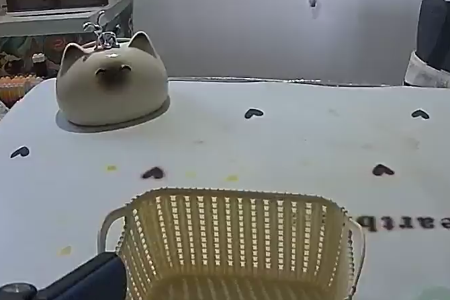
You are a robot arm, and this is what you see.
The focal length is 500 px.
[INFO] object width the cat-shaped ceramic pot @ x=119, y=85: 0.115m
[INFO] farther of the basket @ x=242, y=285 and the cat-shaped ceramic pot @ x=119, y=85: the cat-shaped ceramic pot
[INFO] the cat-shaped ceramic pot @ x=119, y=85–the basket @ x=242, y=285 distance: 0.386m
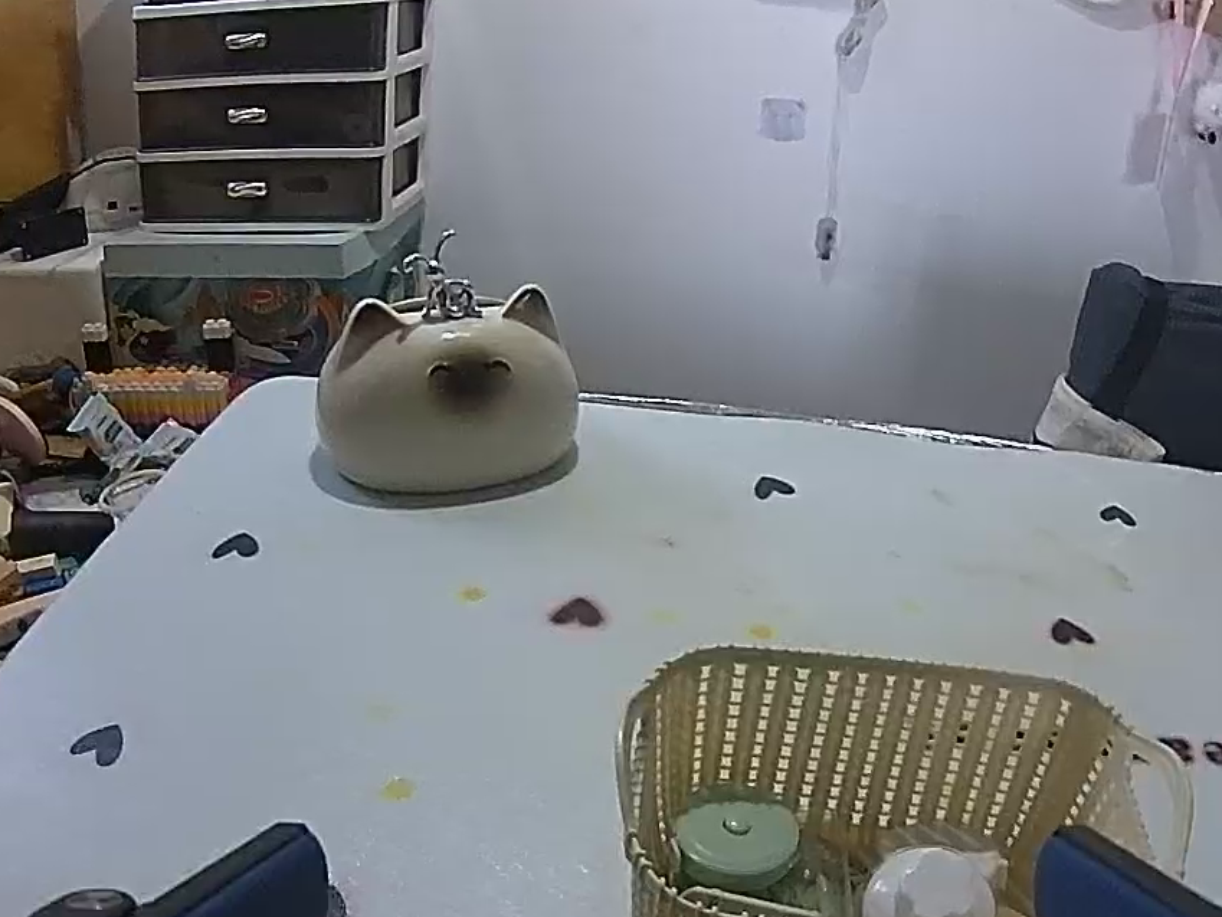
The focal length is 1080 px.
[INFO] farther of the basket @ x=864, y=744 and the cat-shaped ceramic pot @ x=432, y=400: the cat-shaped ceramic pot
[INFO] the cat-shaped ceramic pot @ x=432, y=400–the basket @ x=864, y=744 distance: 0.370m
